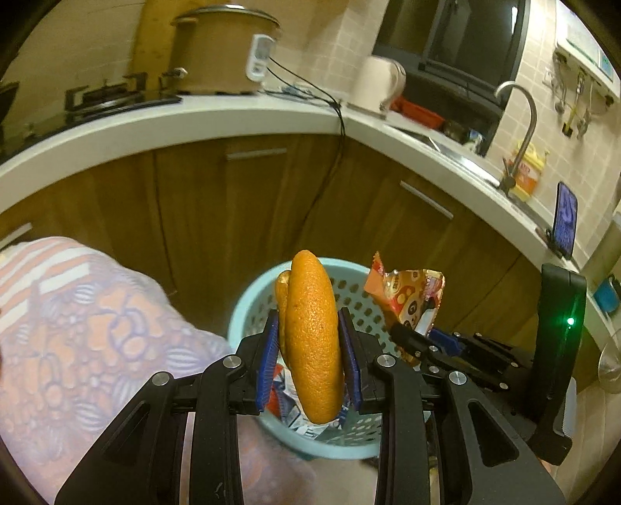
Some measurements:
Question: Order the spot at column 387, row 278 and the spot at column 297, row 66 by distance to the camera: which is closest?
Answer: The spot at column 387, row 278, it seems.

Question: Order the spot at column 209, row 397 and the spot at column 179, row 130 by distance to the camera: which is closest?
Answer: The spot at column 209, row 397, it seems.

Question: Order the spot at column 259, row 187 and the spot at column 171, row 131 by distance to the camera: which is closest?
Answer: The spot at column 171, row 131, it seems.

Question: Estimate the camera's range to the spot at column 294, row 147. In cm, please.
Answer: Around 47.6 centimetres.

Question: Estimate the distance that separates the spot at column 387, row 278 and the spot at column 171, row 131. In cm, please.
Answer: Looks like 33.9 centimetres.

Question: If you measured straight from the spot at column 179, row 130 to the spot at column 294, row 147 with a ruler, what would you get? In cm, please.
Answer: My estimate is 26.2 centimetres.

